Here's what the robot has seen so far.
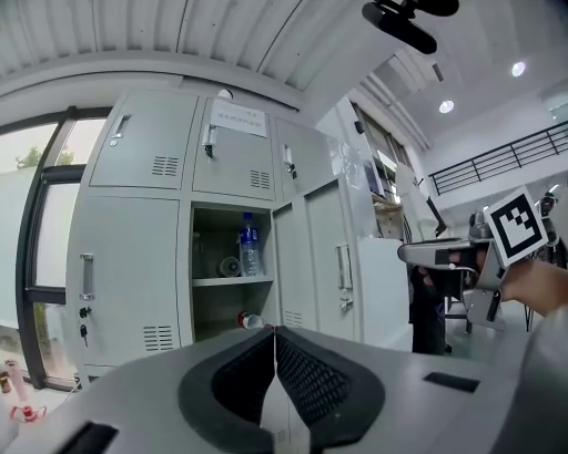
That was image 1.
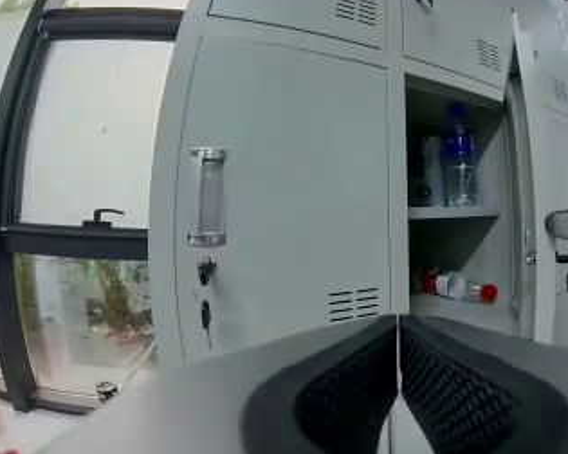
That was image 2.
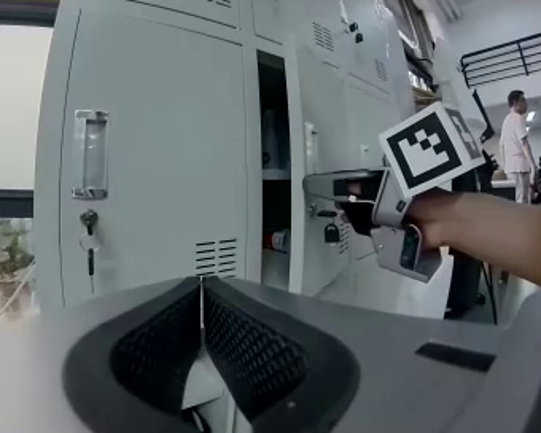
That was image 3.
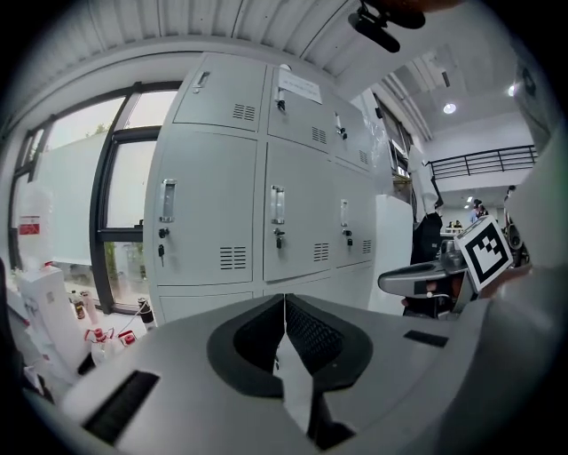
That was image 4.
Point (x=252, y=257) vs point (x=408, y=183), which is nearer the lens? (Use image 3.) point (x=408, y=183)
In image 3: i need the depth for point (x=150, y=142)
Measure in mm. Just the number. 264
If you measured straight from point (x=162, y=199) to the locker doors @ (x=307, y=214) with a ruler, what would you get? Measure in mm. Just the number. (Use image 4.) 413
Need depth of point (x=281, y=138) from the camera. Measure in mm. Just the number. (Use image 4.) 394
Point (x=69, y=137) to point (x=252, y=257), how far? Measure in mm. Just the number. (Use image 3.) 313
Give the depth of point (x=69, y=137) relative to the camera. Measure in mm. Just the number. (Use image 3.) 198
